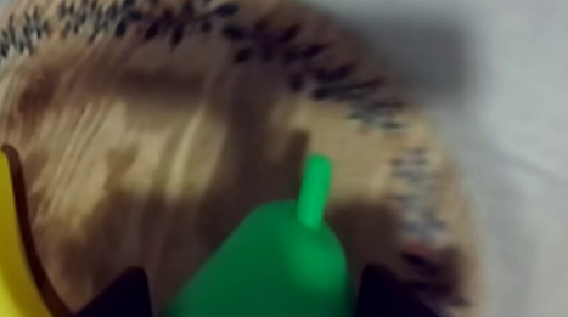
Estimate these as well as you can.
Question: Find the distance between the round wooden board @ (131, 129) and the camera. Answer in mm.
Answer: approximately 186 millimetres

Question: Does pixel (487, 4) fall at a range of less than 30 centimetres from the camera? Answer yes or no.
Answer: yes

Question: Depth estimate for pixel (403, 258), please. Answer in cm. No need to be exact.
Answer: approximately 18 centimetres

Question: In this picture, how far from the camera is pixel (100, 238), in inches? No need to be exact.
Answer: approximately 7 inches

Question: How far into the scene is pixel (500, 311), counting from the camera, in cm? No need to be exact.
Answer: approximately 19 centimetres

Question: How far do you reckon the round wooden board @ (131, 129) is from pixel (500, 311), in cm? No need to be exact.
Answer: approximately 18 centimetres

